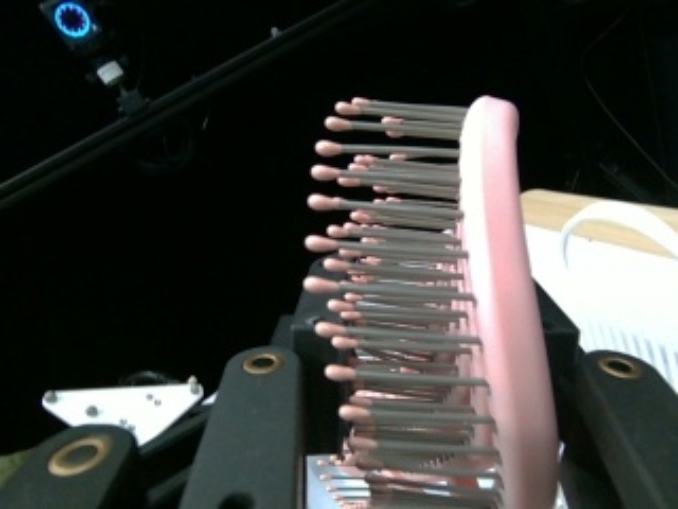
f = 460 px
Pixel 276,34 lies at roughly ninety-six centimetres from the camera.
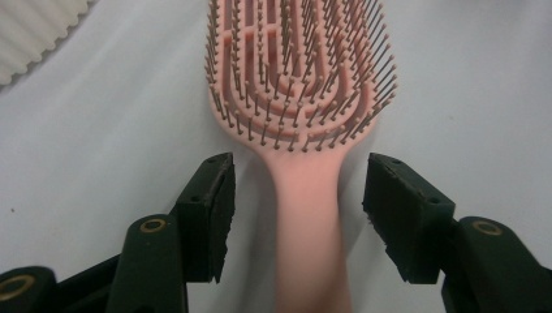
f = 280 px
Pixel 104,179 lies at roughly eleven centimetres from the camera.
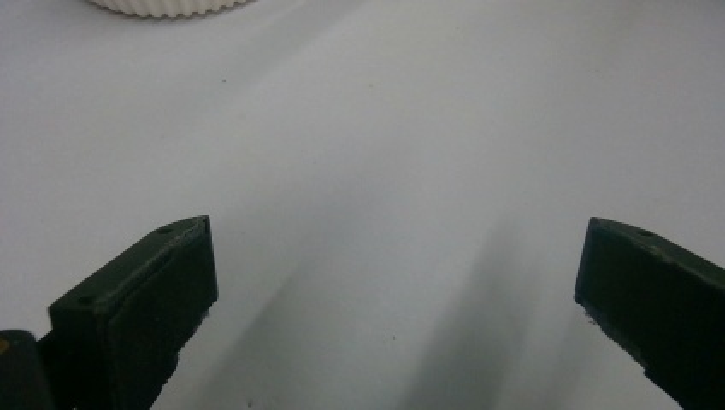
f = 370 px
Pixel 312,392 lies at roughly eleven centimetres from the camera.
